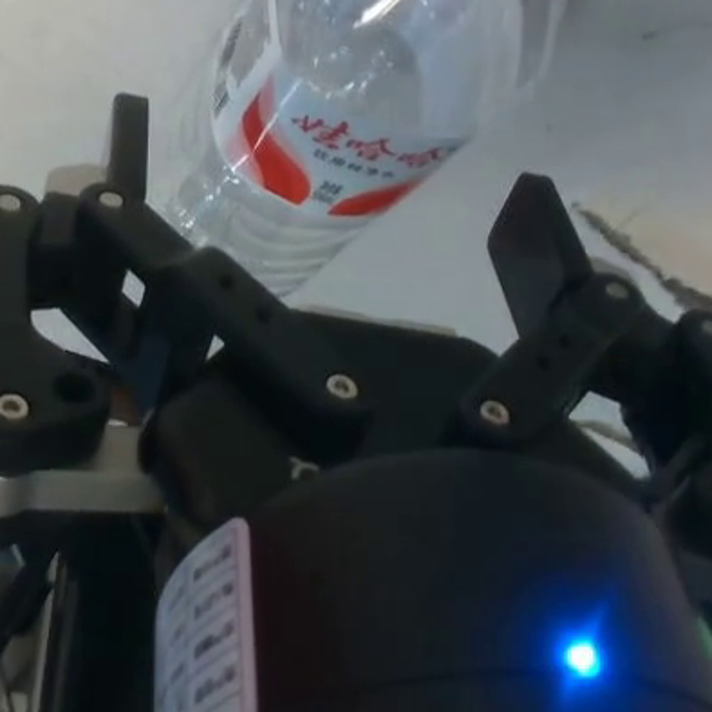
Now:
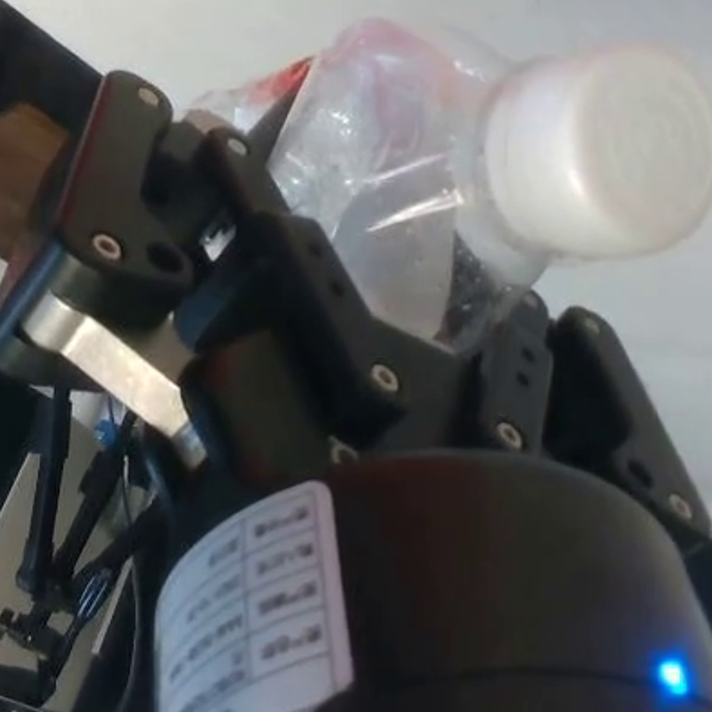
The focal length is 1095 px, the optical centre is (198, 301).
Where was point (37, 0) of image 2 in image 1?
out of view
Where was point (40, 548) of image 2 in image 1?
out of view
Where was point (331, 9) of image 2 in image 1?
out of view
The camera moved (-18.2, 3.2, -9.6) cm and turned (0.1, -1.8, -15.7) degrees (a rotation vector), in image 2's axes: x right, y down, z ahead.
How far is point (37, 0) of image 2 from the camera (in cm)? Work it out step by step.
In image 1: out of view, so can't triangulate
Estimated depth ≈ 63.8 cm
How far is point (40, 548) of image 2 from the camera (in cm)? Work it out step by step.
In image 1: out of view, so can't triangulate
Estimated depth ≈ 107.3 cm
